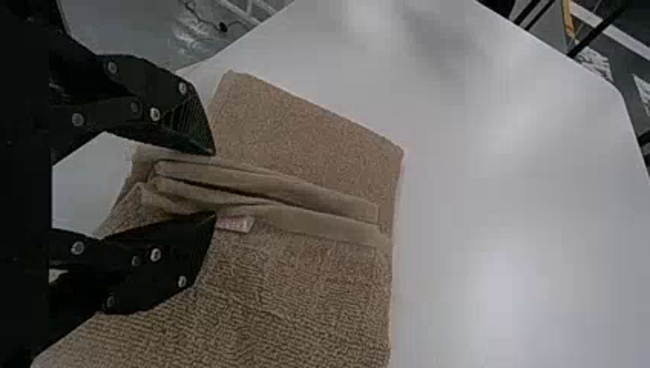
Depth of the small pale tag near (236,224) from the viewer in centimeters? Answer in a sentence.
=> It's about 24.0 cm away.
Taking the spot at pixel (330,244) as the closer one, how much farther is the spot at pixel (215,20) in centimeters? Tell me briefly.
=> By about 140.4 cm.
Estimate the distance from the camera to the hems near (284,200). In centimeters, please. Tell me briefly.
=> Somewhere near 25.8 cm.
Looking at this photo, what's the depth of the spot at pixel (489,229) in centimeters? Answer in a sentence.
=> The camera is 33.4 cm from the spot at pixel (489,229).
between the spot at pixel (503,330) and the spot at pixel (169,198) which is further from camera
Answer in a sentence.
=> The spot at pixel (503,330), it's more distant.
